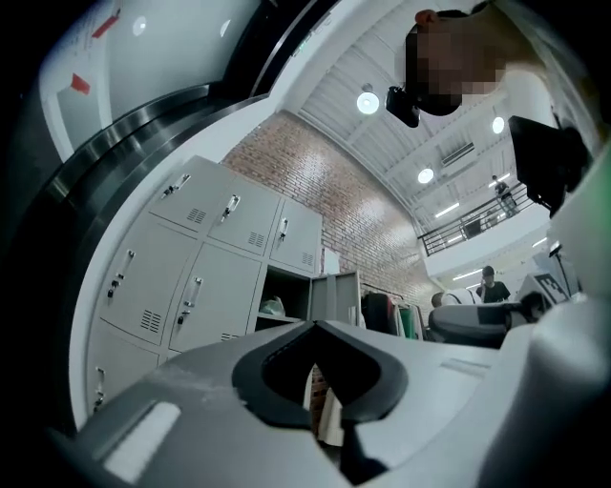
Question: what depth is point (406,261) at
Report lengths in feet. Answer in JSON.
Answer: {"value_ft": 8.5}

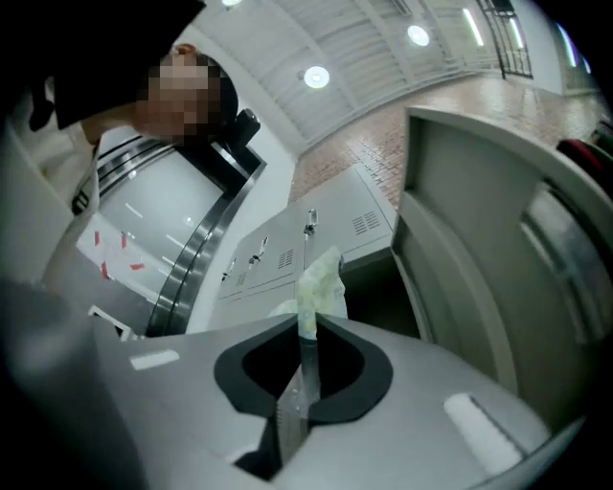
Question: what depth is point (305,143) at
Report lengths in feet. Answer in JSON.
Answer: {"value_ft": 9.6}

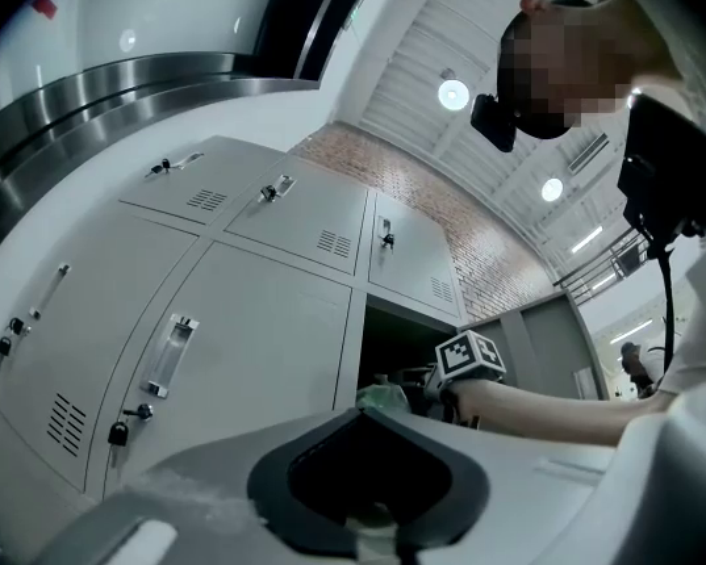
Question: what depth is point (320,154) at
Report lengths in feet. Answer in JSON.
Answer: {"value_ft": 4.7}

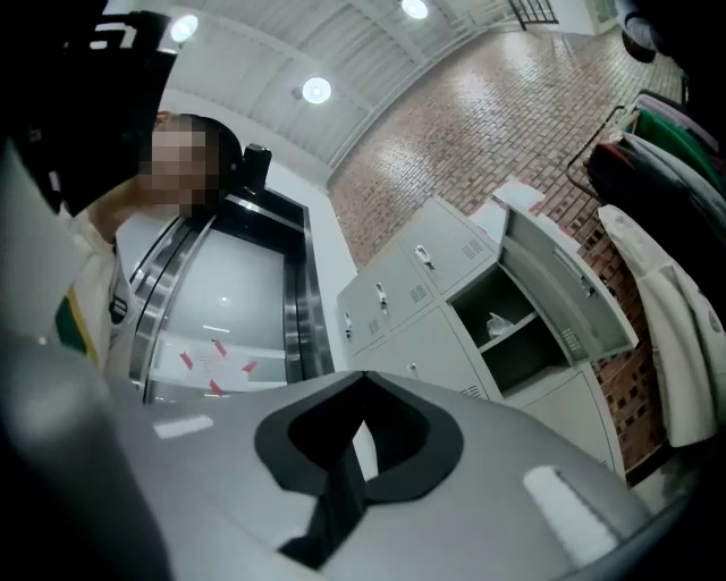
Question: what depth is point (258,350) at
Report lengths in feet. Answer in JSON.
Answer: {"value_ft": 2.6}

